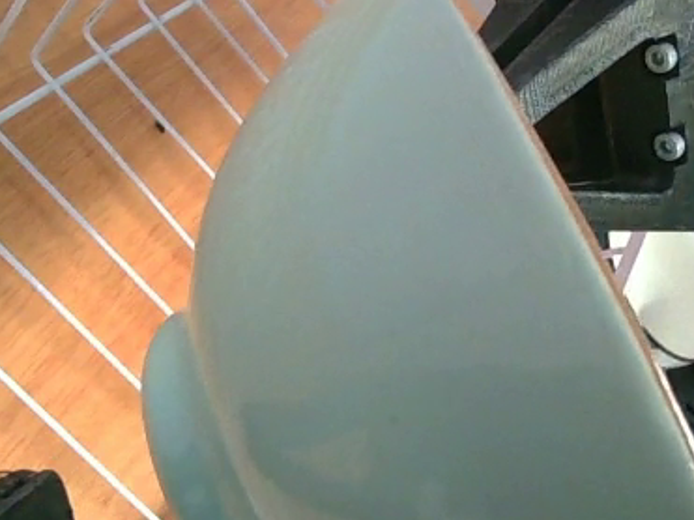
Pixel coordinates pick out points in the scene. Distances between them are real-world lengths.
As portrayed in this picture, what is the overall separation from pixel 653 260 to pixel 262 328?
40.6cm

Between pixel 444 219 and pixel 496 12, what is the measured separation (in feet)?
0.407

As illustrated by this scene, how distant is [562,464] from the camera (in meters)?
0.069

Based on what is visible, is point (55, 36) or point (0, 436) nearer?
point (0, 436)

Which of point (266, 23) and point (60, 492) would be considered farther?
point (266, 23)

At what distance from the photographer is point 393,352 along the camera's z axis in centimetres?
7.6

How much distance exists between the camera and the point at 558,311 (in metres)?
0.067

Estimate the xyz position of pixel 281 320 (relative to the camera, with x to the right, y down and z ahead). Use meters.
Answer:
(-0.007, 0.007, 0.086)

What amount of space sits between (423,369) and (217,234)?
0.121 feet

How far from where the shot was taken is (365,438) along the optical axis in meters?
0.080

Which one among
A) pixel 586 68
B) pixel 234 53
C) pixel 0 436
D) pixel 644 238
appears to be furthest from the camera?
pixel 644 238

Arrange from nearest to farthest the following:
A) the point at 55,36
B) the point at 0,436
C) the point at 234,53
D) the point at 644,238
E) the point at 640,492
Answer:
the point at 640,492, the point at 0,436, the point at 55,36, the point at 234,53, the point at 644,238

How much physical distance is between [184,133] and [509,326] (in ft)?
0.958

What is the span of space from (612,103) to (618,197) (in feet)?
0.078

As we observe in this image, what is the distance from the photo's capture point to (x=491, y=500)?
73 millimetres

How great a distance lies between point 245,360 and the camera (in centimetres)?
9.0

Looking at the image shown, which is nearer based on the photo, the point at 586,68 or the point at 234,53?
the point at 586,68

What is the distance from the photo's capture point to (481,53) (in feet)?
0.240

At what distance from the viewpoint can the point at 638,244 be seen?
43.1cm

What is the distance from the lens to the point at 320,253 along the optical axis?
0.082 meters

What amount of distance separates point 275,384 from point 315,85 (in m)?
0.036

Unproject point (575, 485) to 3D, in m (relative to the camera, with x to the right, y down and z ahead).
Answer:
(0.022, 0.022, 0.069)

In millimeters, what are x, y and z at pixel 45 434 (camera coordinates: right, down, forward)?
(-106, 62, 266)
